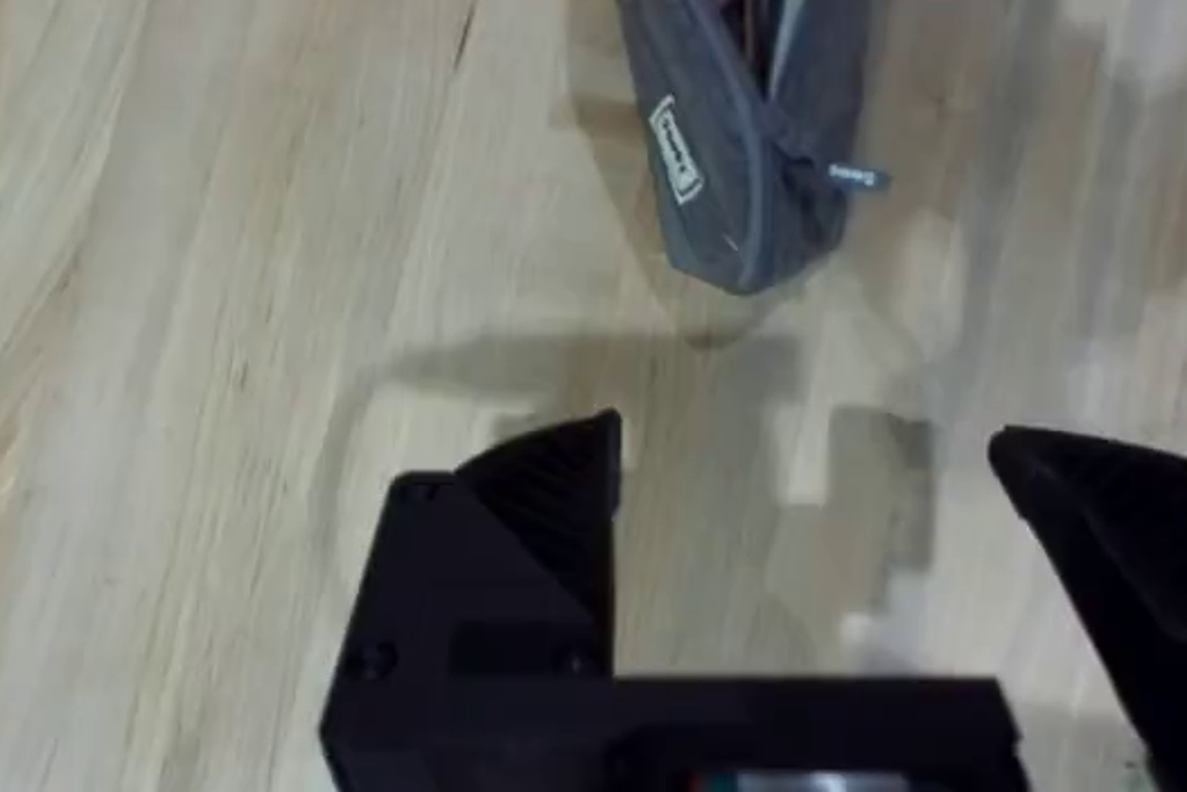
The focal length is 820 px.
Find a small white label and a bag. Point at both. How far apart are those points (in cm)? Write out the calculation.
Small white label: at (687, 181), depth: about 32.2 cm
Bag: at (743, 46), depth: about 28.0 cm
Offset in the image plane: about 3.9 cm
Depth offset = 32.2 - 28.0 = 4.2 cm
Distance = sqrt(offset in the image plane^2 + depth offset^2) = sqrt(3.9^2 + 4.2^2) = 5.7 cm
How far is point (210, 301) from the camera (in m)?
0.357
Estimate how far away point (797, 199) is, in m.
0.293
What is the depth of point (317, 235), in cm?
36.0
